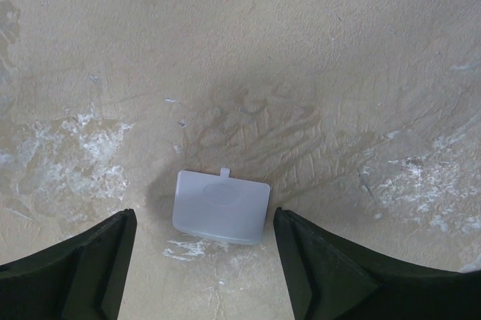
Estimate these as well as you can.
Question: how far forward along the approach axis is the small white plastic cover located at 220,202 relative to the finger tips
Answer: The small white plastic cover located at 220,202: 0.3 inches.

